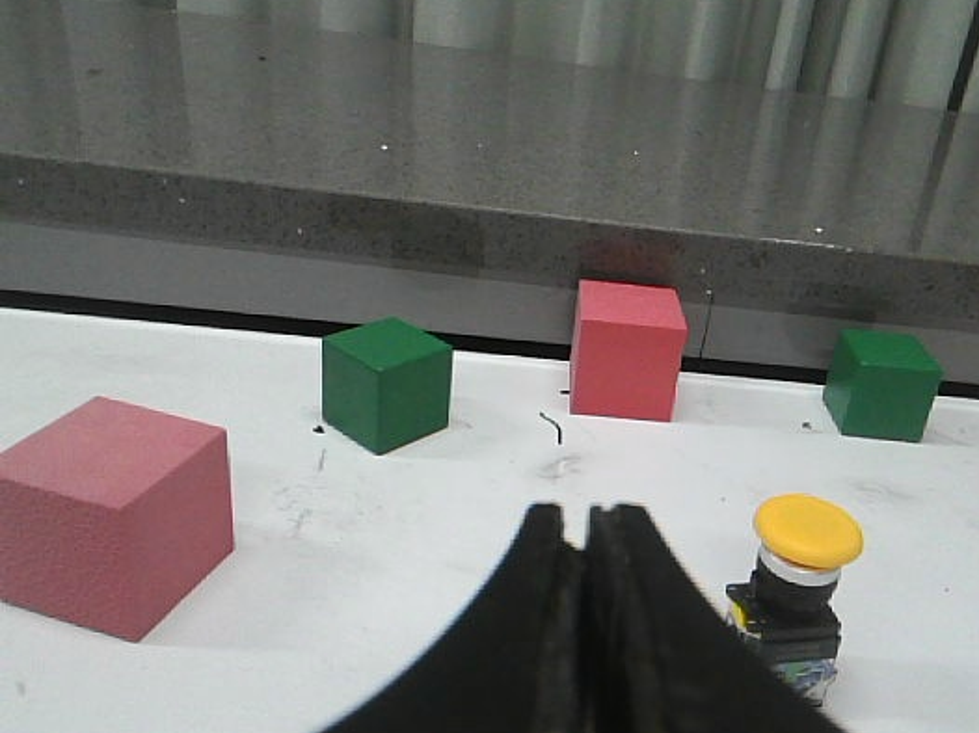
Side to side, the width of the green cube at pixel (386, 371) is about sixty-five millimetres.
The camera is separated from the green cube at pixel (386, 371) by four hundred forty-eight millimetres.
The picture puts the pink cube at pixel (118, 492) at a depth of three hundred nineteen millimetres.
